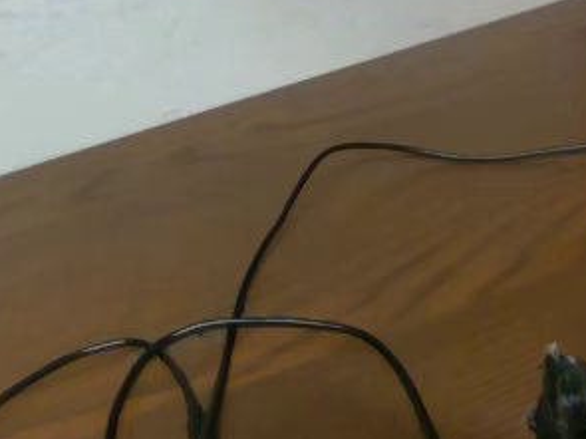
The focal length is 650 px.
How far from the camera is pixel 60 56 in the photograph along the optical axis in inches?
21.21

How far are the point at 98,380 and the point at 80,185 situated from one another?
9.24 inches

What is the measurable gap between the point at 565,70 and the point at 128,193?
1.257 ft

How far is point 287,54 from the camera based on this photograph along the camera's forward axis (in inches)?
24.30

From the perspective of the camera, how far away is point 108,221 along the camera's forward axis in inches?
18.85

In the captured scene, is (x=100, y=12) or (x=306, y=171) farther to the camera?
(x=100, y=12)

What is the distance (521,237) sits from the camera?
0.40m

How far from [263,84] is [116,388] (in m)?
0.37

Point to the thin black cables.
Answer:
(233, 324)

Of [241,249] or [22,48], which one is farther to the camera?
[22,48]

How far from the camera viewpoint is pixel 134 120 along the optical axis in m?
0.59

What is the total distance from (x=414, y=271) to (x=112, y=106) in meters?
0.33

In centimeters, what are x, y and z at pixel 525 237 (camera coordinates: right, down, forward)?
(13.4, 1.0, 40.1)

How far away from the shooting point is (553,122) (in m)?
0.51

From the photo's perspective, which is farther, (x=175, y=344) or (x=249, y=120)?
(x=249, y=120)

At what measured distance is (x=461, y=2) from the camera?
661 mm

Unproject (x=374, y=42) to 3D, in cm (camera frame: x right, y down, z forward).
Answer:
(7.7, -17.4, 64.5)

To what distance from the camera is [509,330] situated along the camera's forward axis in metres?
0.34
